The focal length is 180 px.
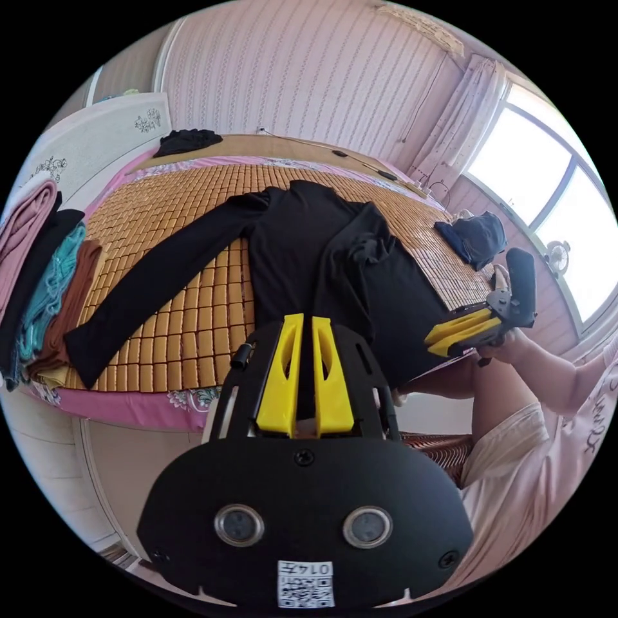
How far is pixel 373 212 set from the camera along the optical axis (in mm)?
558

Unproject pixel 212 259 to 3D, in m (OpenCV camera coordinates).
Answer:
(-0.194, -0.107, 0.312)

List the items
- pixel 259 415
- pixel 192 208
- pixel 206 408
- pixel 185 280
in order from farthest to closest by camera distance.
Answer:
1. pixel 192 208
2. pixel 185 280
3. pixel 206 408
4. pixel 259 415

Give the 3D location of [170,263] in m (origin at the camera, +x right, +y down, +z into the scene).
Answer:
(-0.275, -0.100, 0.279)

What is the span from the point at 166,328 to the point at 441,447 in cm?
57.2

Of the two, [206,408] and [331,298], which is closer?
[206,408]

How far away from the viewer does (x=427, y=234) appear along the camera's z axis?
66.2 centimetres

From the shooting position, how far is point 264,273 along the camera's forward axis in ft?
1.05

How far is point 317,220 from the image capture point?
1.496ft

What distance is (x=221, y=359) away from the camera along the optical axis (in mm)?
233

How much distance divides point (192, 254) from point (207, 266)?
48mm

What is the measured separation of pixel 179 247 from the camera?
0.30 metres

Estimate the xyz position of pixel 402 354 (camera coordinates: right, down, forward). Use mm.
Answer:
(175, 77, 323)

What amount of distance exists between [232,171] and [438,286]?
2.871ft

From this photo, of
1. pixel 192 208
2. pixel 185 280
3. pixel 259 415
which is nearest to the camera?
pixel 259 415

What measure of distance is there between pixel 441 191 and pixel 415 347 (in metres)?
2.26

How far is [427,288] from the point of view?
43.8 cm

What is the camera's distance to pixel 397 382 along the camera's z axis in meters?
0.31

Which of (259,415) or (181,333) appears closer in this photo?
(259,415)

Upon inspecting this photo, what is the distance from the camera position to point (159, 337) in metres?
0.22

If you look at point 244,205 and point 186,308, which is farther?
point 244,205

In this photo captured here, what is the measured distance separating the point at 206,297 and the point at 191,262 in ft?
0.29

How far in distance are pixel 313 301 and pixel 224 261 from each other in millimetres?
192
